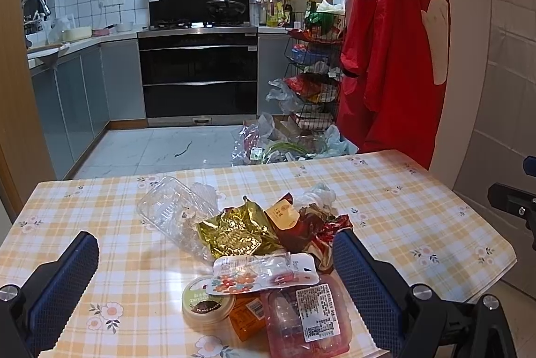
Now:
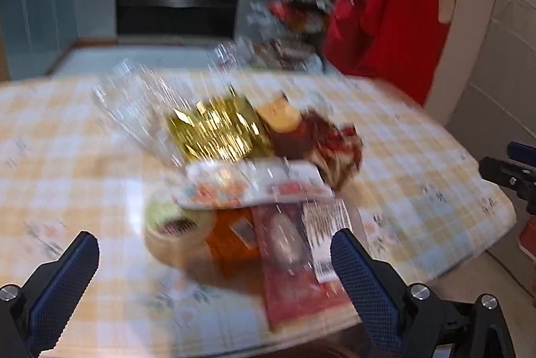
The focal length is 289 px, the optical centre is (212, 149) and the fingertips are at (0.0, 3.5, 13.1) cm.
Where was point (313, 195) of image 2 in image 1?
[303, 282]
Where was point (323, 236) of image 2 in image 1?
[310, 310]
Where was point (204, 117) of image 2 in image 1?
[224, 223]
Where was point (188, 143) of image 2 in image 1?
[213, 243]
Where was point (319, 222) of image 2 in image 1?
[308, 301]
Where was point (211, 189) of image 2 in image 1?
[230, 280]
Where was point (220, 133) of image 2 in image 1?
[237, 235]
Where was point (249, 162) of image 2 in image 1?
[259, 256]
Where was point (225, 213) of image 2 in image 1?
[241, 295]
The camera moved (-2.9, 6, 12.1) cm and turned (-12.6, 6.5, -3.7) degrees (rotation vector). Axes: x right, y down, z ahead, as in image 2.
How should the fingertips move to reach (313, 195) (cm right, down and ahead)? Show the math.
Same point in image 1: (303, 282)
Lens distortion: too large to triangulate
Estimated depth ≈ 28.2 cm
Right of the camera ≈ 10.3 cm
Down from the camera ≈ 4.8 cm
From the fingertips = (right, down, depth) - fingertips = (10.3, 4.8, 28.2) - (0.0, 3.5, 13.1) = (10.3, 1.3, 15.1) cm
Between the fingers? no
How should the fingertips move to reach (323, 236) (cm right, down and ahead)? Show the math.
Same point in image 1: (310, 310)
Lens distortion: too large to triangulate
Estimated depth ≈ 26.6 cm
Right of the camera ≈ 11.1 cm
Down from the camera ≈ 8.8 cm
From the fingertips = (right, down, depth) - fingertips = (11.1, 8.8, 26.6) - (0.0, 3.5, 13.1) = (11.1, 5.3, 13.5) cm
Between the fingers? no
